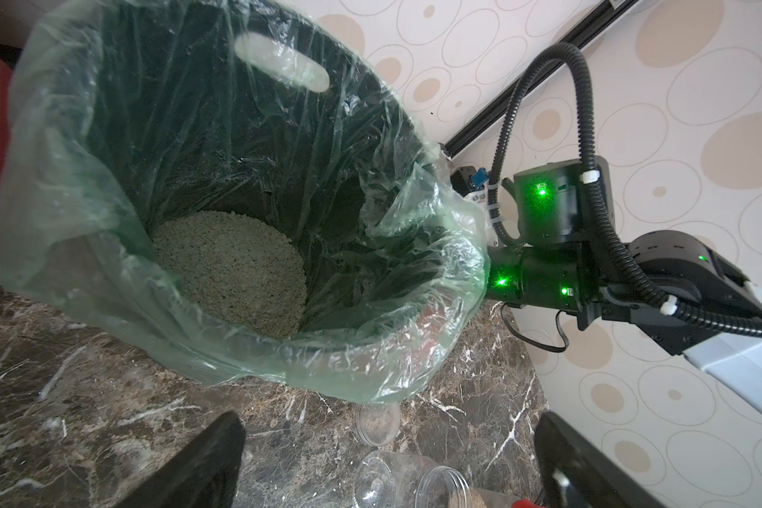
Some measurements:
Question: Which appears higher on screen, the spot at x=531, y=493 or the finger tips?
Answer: the finger tips

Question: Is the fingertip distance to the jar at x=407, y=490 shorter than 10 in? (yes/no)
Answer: no

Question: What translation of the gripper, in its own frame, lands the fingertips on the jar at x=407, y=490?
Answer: 1.0 in to the right / 13.3 in down / 6.1 in forward

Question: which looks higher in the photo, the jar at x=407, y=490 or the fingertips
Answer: the fingertips

